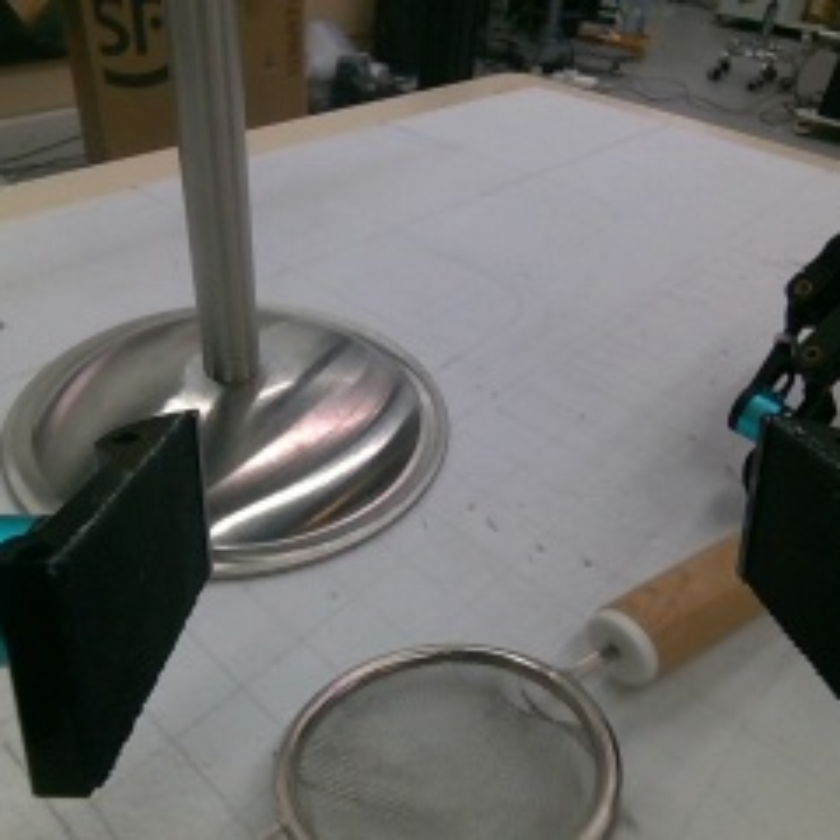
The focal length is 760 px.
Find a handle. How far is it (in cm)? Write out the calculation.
Position in the image: (684, 610)
Endpoints: (658, 578), (699, 651)
Span in pixels = sqrt((699 - 658)^2 + (651 - 578)^2) = 84 px
Real span ≈ 2.1 cm
Depth = focal length * real span / span in pixels = 760 * 2.1 / 84 = 19.0 cm
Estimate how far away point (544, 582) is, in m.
0.219
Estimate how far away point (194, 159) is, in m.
0.207
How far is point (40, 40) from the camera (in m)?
2.243
